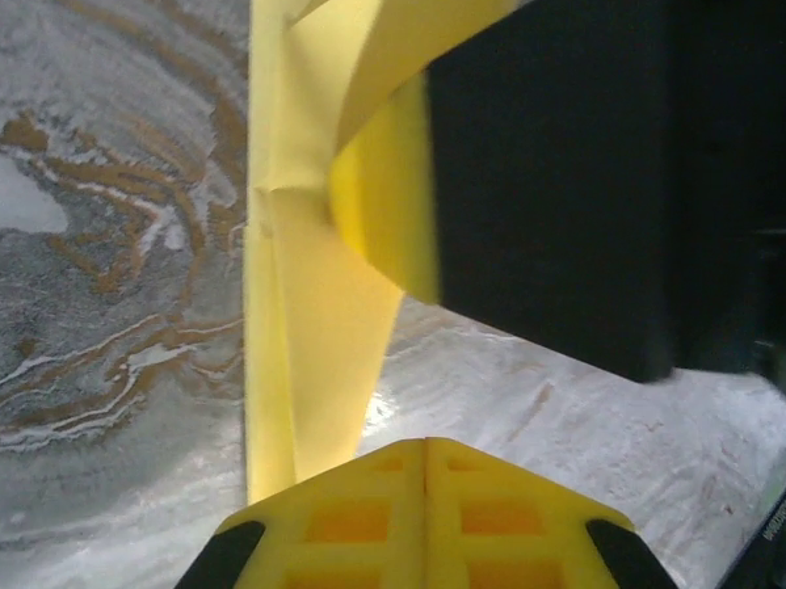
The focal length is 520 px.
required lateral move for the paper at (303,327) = Left.
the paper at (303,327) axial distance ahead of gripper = 1.0 in.
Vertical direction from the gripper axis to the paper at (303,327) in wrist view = Up.
